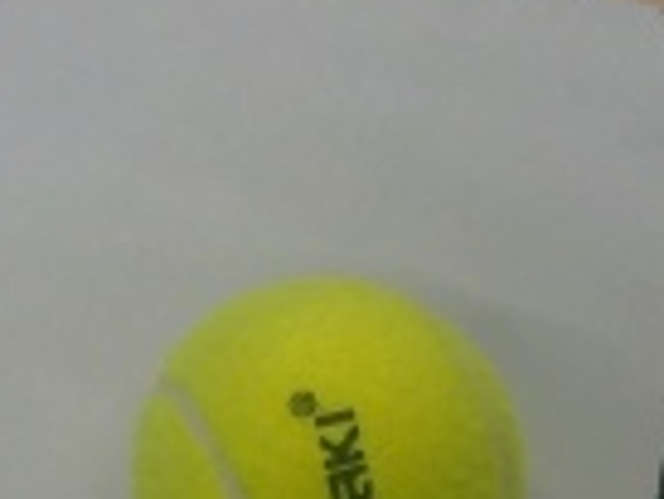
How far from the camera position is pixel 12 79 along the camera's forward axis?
0.287 meters

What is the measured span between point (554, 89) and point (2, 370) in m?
0.149

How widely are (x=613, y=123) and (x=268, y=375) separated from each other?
139 mm

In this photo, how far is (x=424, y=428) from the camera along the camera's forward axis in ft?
0.513

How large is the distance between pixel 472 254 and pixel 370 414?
97 mm

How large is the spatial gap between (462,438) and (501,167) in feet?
0.368

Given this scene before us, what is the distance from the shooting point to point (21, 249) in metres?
0.255

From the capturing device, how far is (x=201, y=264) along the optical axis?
249 mm

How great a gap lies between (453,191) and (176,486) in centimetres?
12.1

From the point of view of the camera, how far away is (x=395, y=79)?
27.7 cm

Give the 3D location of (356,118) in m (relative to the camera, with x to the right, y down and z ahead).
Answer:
(0.005, -0.032, 0.270)

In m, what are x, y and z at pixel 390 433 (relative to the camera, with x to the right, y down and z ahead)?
(0.008, 0.027, 0.154)

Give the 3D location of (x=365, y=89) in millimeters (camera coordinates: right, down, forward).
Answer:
(7, -40, 275)

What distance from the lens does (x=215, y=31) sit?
0.291 meters

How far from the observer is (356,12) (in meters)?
0.290

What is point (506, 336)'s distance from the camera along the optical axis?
23.4 cm

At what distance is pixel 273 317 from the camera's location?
0.544 ft
